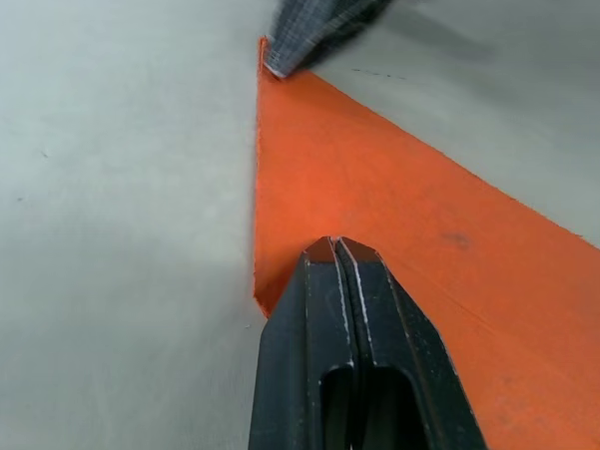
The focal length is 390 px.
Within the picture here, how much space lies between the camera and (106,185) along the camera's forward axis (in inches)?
4.25

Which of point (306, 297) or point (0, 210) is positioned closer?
point (306, 297)

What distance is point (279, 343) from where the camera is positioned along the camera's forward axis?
6.3 cm

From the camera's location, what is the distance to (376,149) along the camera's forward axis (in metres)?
0.12

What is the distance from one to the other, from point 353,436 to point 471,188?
86mm

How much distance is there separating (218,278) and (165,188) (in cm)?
3.2

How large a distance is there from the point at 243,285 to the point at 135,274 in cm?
2.8

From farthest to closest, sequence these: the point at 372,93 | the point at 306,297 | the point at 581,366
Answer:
the point at 372,93 > the point at 581,366 > the point at 306,297

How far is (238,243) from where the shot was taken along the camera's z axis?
0.10m

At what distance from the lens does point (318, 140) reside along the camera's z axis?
0.385 ft

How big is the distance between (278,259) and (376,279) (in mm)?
32

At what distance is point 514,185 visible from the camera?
130 mm

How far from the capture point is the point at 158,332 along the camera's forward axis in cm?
9.2

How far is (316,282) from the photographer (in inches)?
2.70

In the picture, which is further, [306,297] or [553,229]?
[553,229]

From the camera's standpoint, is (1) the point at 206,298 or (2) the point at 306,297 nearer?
(2) the point at 306,297

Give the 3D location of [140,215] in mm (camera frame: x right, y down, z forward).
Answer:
(-43, -3, 107)

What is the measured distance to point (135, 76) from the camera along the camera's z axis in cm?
12.4

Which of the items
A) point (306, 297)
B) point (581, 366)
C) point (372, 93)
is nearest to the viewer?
point (306, 297)

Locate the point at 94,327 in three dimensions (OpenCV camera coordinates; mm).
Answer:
(-48, 24, 91)

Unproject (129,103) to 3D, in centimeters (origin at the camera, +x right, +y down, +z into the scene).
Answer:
(-5.2, -3.7, 11.9)
